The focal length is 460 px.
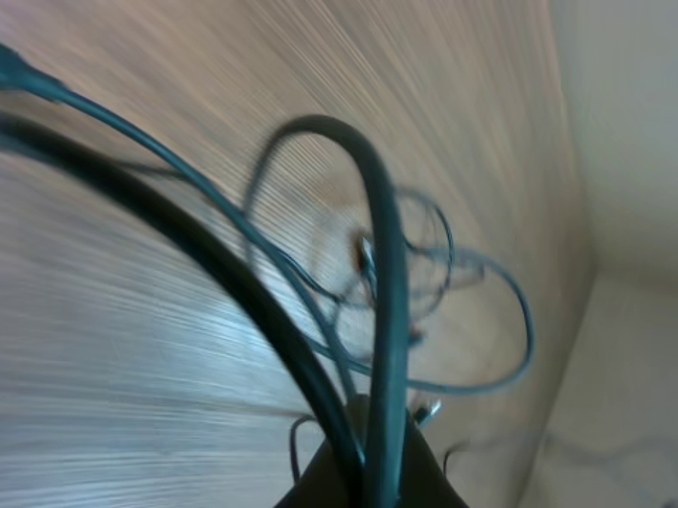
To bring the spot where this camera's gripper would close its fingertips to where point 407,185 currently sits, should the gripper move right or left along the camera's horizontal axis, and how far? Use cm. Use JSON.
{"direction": "right", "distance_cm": 4.1}

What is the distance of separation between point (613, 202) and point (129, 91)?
0.78 m

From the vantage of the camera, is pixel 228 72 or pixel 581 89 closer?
pixel 228 72

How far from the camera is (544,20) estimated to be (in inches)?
17.31

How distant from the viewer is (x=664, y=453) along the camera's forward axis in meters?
0.83

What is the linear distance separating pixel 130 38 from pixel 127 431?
155mm

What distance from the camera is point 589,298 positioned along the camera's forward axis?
3.345ft

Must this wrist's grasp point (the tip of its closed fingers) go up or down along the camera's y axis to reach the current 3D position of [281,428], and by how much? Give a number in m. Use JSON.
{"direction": "down", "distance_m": 0.071}

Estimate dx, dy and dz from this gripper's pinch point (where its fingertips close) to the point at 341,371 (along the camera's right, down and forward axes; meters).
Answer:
(-0.006, 0.046, 0.216)

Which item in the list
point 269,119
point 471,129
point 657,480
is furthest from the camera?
point 657,480

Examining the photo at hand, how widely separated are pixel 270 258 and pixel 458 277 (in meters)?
0.24

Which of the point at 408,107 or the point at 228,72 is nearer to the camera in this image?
the point at 228,72

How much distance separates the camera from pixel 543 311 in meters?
0.71

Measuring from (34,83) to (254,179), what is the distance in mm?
92

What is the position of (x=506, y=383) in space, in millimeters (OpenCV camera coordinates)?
(239, 185, 635)

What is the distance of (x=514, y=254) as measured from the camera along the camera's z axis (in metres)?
0.53

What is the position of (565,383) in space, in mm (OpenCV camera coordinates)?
(508, 290, 981)

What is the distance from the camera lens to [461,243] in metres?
0.41

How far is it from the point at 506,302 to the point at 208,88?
460mm

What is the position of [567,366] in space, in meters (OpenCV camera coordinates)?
(0.516, 0.254, 0.991)

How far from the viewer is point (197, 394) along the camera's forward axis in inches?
8.87

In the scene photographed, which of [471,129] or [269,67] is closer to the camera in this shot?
[269,67]

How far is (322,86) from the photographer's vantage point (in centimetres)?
24.0

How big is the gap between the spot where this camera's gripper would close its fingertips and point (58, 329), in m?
0.13

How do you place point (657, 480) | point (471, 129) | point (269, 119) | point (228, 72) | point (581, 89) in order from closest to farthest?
point (228, 72), point (269, 119), point (471, 129), point (581, 89), point (657, 480)

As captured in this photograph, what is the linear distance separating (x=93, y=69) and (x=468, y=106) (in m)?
0.28

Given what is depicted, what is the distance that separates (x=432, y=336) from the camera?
0.41 meters
